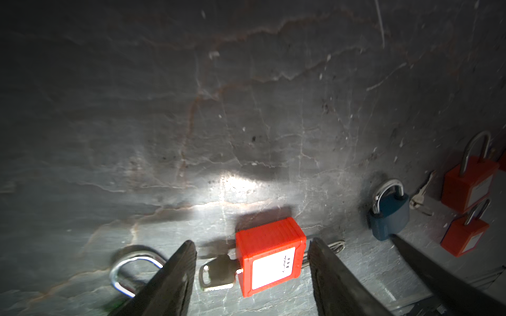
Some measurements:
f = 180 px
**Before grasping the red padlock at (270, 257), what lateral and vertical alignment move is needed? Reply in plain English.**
You'd go 1.2 cm right and 2.2 cm down.

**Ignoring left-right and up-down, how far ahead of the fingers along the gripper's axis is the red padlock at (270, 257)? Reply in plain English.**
1.1 cm more.

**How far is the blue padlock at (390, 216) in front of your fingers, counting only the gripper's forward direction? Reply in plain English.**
The blue padlock at (390, 216) is 5.2 cm ahead.

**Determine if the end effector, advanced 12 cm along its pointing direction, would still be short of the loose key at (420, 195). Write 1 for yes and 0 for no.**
0

